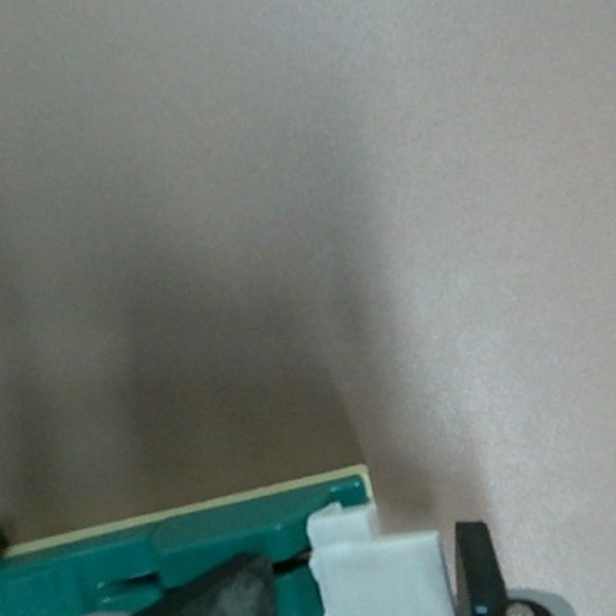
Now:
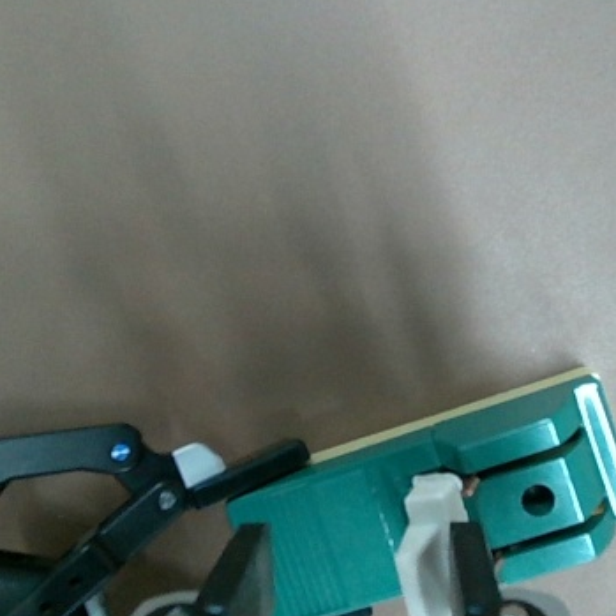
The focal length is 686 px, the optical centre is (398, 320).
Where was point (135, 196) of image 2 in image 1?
out of view
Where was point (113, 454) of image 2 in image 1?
out of view
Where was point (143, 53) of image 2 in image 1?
out of view
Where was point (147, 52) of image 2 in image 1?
out of view
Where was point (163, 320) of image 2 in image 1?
out of view
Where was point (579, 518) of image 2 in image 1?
out of view
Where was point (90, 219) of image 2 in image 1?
out of view
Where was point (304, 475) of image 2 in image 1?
out of view
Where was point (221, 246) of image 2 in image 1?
out of view
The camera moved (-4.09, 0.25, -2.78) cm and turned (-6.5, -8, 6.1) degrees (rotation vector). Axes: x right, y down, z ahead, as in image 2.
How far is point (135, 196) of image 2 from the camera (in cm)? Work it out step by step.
Match in image 1: out of view, so can't triangulate
Depth by eye ≈ 23.3 cm
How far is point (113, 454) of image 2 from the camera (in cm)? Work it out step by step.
Match in image 1: out of view, so can't triangulate
Depth by eye ≈ 19.2 cm
